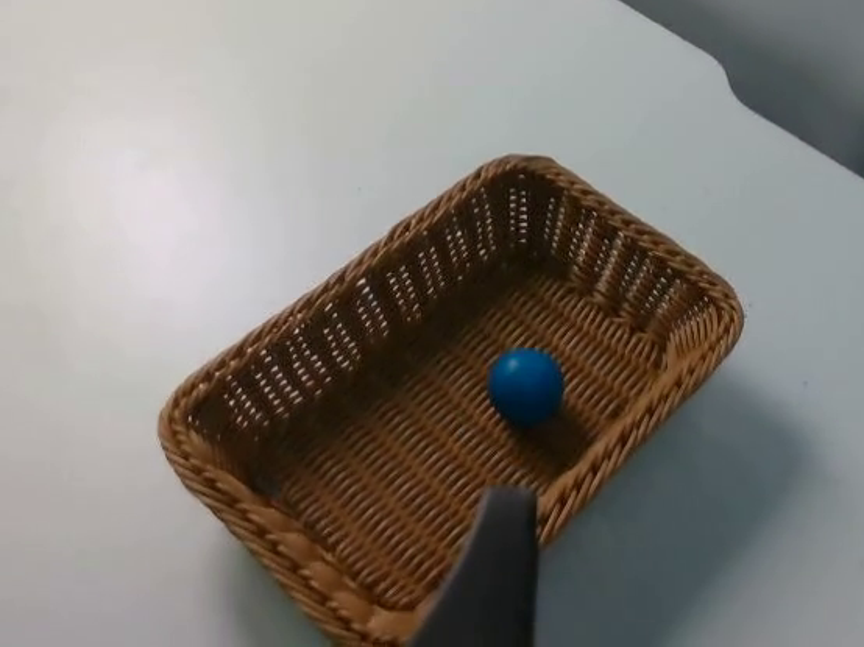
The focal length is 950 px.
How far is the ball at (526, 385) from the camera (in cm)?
54.1
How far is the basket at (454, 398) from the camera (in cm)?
54.2
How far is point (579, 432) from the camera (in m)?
0.557
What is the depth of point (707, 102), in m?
0.761
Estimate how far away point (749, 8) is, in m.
0.781
